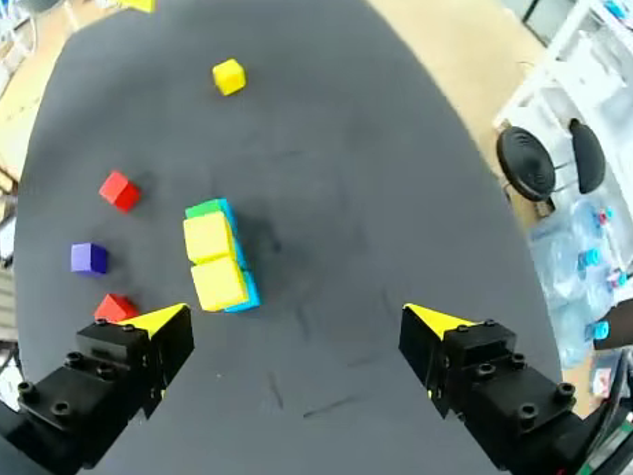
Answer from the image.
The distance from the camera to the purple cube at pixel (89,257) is 230 millimetres.
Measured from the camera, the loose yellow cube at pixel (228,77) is 310 millimetres away.
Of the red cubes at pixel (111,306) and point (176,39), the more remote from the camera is point (176,39).
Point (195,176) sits 298 millimetres from the camera.
